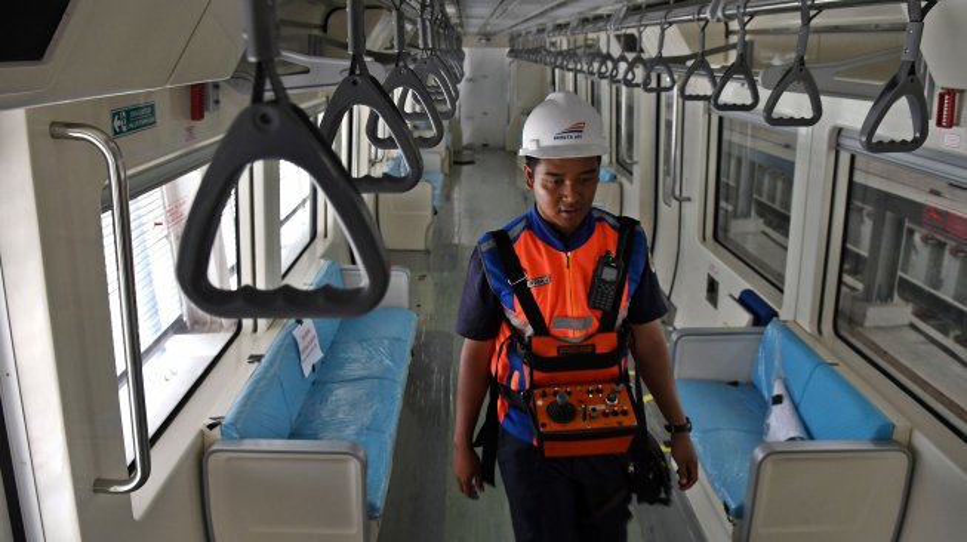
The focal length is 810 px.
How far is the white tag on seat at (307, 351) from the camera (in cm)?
471.5
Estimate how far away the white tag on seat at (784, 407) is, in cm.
418.8
